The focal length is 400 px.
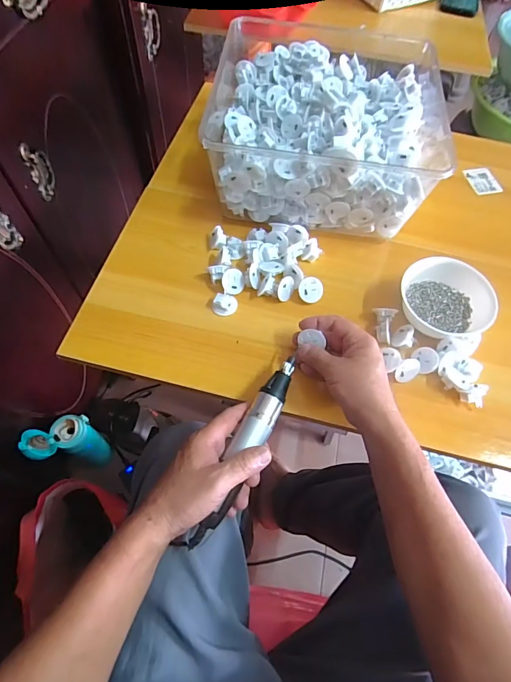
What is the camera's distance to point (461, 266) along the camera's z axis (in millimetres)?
508

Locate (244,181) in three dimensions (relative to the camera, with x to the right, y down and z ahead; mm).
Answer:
(-15, -202, 505)

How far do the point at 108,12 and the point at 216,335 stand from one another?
21.67 inches

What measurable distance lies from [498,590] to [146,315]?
449mm

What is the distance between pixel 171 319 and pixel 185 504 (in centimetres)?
23.7

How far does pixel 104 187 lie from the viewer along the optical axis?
0.752 meters

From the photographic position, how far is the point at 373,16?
2.578 ft

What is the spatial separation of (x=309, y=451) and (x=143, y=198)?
0.645 m

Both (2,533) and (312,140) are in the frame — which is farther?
(2,533)

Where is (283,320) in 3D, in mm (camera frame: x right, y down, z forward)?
(36, -26, 515)

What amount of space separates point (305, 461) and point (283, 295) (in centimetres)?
53.2

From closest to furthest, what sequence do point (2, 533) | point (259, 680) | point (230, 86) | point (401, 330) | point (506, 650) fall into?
point (506, 650) → point (259, 680) → point (401, 330) → point (230, 86) → point (2, 533)

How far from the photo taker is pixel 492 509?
0.432 meters

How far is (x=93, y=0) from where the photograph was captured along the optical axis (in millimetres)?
593

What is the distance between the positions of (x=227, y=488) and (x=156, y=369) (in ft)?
0.592

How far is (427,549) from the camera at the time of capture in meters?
0.343

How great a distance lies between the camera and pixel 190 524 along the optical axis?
14.05 inches

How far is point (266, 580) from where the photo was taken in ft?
2.603

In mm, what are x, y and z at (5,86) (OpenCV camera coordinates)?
(-298, -304, 475)

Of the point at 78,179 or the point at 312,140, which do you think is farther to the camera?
the point at 78,179

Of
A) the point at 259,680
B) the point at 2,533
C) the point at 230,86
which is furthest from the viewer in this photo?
the point at 2,533

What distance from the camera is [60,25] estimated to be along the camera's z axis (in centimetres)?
53.1

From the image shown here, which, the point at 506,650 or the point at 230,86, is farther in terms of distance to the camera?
the point at 230,86
